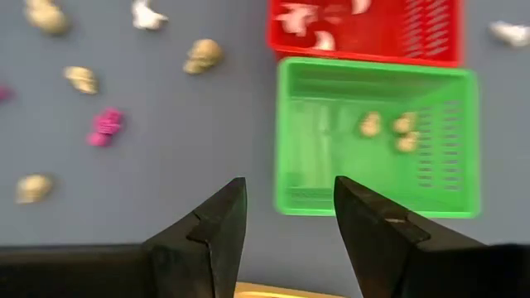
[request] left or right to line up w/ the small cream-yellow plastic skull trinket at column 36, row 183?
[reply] Left, judging by the image.
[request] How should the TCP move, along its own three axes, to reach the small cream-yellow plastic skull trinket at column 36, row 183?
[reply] Move the gripper 195 millimetres to the left, 46 millimetres down and 97 millimetres forward.
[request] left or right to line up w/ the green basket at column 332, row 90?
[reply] Right, judging by the image.
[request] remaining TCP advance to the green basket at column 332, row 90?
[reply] 149 millimetres or so.
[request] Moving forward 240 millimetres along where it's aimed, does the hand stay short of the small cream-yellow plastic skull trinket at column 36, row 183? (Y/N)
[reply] N.
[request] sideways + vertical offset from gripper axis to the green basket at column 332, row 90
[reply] The sideways and vertical offset from the gripper's axis to the green basket at column 332, row 90 is 52 millimetres to the right and 21 millimetres up.
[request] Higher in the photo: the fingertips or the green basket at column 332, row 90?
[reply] The green basket at column 332, row 90 is higher in the photo.
